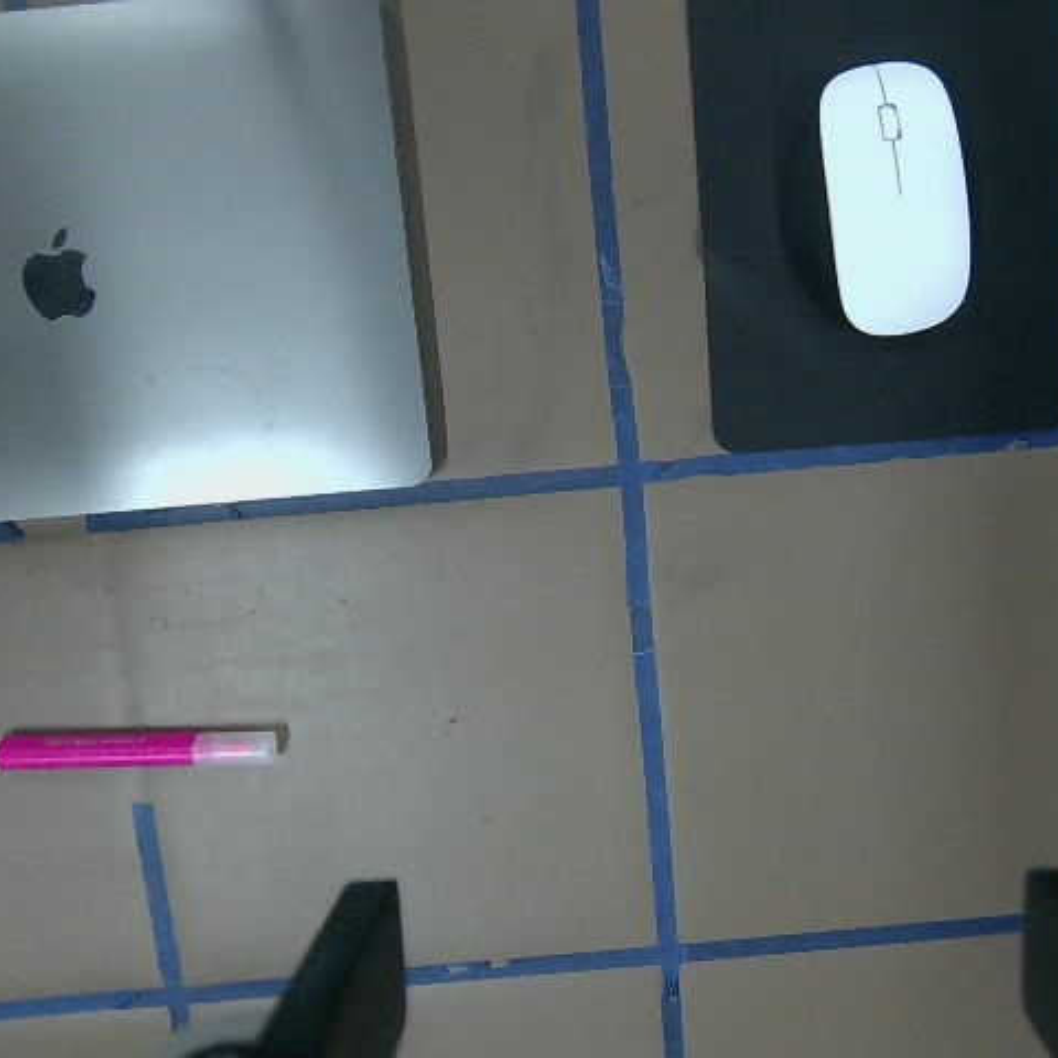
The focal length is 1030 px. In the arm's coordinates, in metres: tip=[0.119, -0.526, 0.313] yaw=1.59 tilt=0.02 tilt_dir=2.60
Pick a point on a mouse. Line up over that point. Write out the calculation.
Mouse: pixel (893, 159)
Going straight down, the gripper lands at: (651, 587)
Gap right in the image ≈ 0.106 m
Gap up in the image ≈ 0.183 m
Image right, in the arm's axes = (cos(yaw), sin(yaw)) = (cos(1.59), sin(1.59)) = (-0.019, 1.000)
Image up, in the arm's axes = (-sin(yaw), cos(yaw)) = (-1.000, -0.019)
Move = gap right · image right + gap up · image up = 0.106 · (-0.019, 1.000) + 0.183 · (-1.000, -0.019) = (-0.185, 0.103) m
Goal = tip + move = (0.119, -0.526) + (-0.185, 0.103) = (-0.066, -0.423) m
Distance to move = √((-0.185)² + 0.103²) = 0.212 m
Lined up before moving (within 0.02 m)? 0.212 ≥ 0.02, so no
